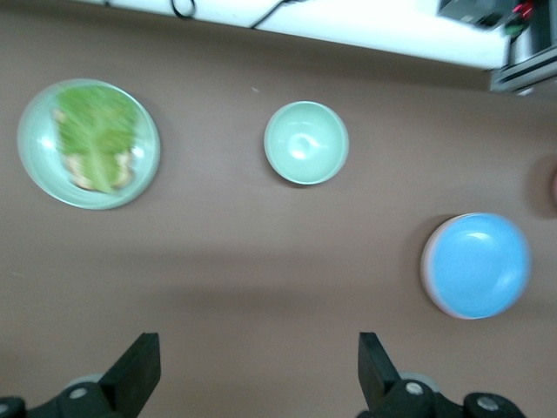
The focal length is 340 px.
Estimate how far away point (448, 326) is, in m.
0.67
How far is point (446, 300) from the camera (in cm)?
64.0
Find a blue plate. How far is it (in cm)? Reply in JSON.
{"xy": [476, 254], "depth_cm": 65.5}
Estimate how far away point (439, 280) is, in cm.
64.3
